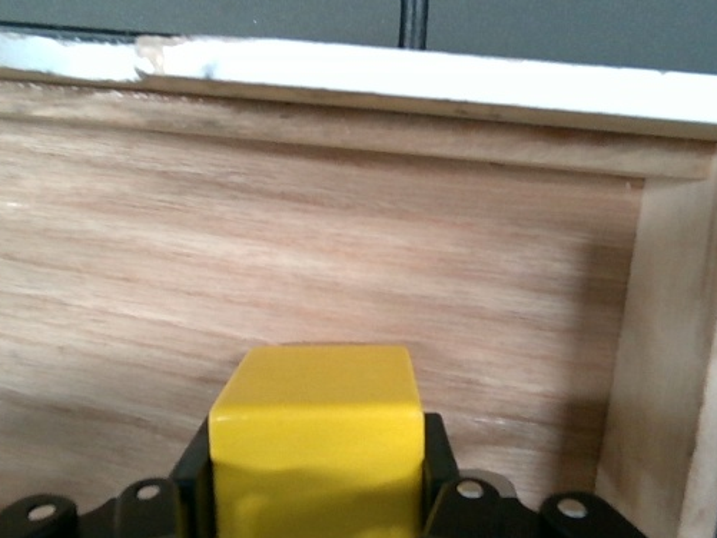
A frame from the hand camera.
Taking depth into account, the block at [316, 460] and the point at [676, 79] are 0.104 m apart.
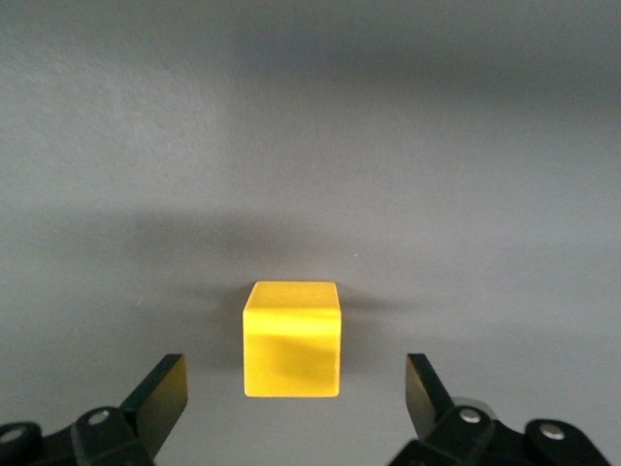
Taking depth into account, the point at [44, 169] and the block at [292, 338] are 0.179 m apart.
